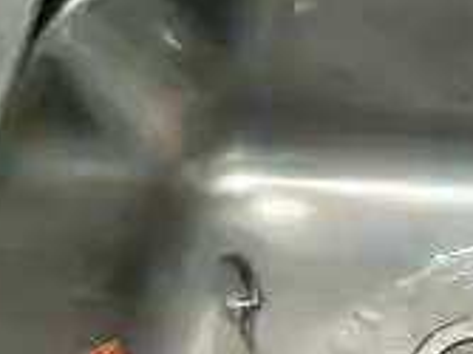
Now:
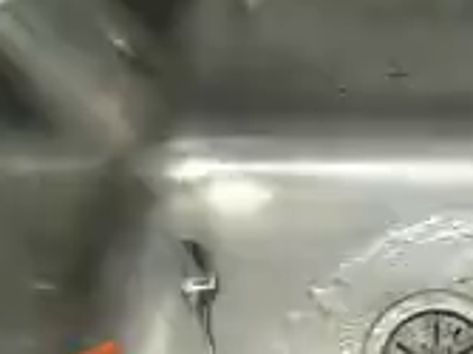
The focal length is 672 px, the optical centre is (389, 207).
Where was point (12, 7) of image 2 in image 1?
[77, 18]
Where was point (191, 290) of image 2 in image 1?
[234, 306]
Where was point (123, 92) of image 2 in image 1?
[177, 102]
